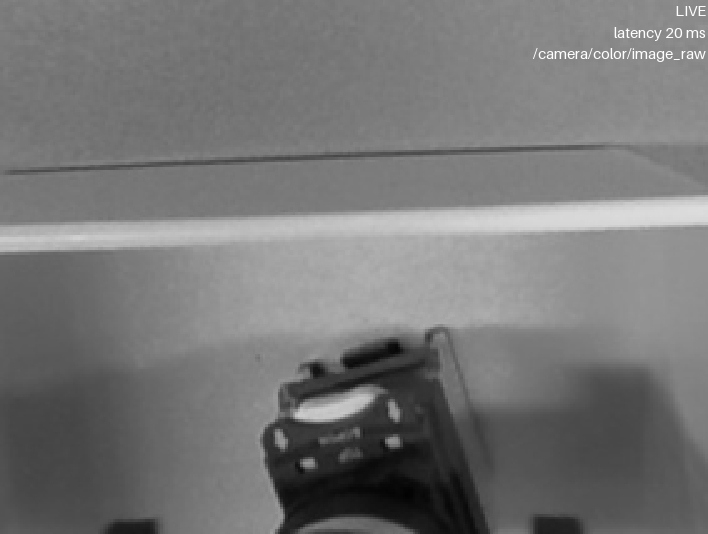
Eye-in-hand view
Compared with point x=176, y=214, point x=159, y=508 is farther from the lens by 8.3 centimetres.
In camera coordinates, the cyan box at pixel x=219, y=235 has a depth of 12.6 centimetres.
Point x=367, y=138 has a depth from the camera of 19.0 centimetres.
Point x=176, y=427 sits 20.9 centimetres from the camera.
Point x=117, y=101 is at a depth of 19.3 centimetres.
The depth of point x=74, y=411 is 21.1 centimetres.
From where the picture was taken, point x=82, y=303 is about 20.3 centimetres away.
